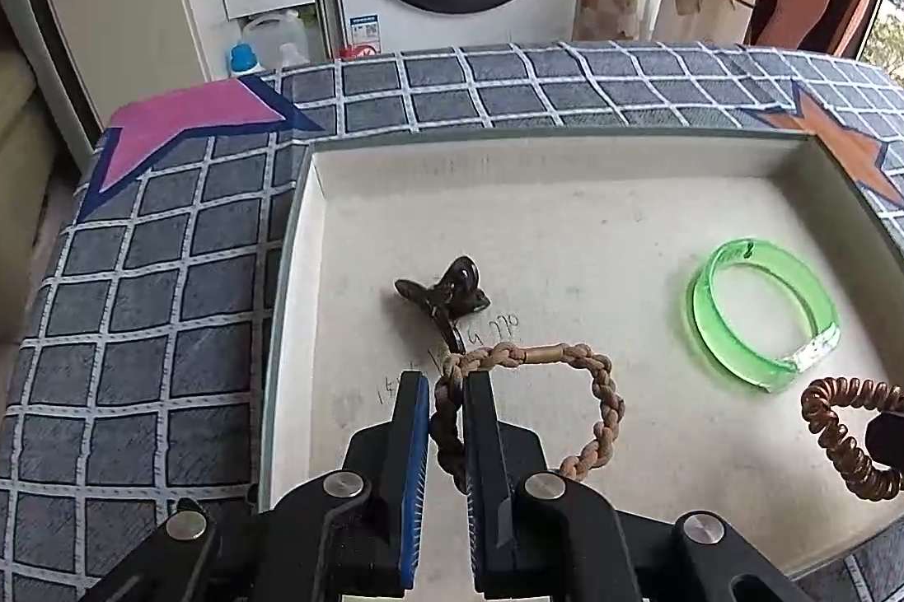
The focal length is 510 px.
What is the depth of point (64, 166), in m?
0.956
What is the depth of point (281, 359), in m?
0.161
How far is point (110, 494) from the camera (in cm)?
15.5
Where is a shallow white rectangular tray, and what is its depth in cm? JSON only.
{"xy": [585, 233], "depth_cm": 23.2}
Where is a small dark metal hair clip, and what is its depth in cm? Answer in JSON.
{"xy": [456, 296], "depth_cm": 19.2}
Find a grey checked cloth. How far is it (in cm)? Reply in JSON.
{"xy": [136, 385], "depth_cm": 18.8}
